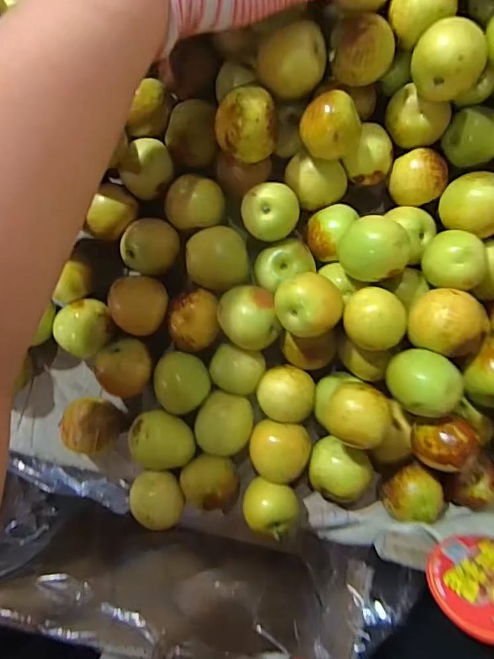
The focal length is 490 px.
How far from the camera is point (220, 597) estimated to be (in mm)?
492

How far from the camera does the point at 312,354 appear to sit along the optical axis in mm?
339

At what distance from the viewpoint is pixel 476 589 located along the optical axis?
0.313 meters

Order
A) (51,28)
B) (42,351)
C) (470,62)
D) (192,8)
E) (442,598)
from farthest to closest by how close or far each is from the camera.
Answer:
(42,351)
(442,598)
(470,62)
(192,8)
(51,28)

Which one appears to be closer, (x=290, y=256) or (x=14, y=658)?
(x=290, y=256)

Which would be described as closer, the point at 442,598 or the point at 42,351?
the point at 442,598

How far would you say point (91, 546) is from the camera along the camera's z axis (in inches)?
21.06

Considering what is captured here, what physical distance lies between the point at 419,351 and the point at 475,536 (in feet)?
0.407

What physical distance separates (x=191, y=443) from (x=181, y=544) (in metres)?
0.291

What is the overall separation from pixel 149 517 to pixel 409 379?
199 millimetres

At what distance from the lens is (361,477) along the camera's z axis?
0.332 meters

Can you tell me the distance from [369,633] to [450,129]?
392 millimetres

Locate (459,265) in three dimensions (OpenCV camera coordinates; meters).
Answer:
(0.128, -0.038, 0.295)

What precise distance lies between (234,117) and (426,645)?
41.3cm

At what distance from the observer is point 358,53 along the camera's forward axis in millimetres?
290

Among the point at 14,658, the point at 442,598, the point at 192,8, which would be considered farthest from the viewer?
the point at 14,658

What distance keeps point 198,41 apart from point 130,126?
0.234 ft

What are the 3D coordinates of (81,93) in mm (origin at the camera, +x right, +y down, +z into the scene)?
(-72, -102, 213)

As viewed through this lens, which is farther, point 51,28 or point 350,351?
point 350,351

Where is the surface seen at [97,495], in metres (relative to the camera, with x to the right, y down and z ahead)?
(-0.124, 0.138, 0.409)

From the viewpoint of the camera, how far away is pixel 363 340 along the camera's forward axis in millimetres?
305

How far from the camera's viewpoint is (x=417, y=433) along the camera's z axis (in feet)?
1.015

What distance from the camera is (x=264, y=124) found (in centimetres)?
29.2
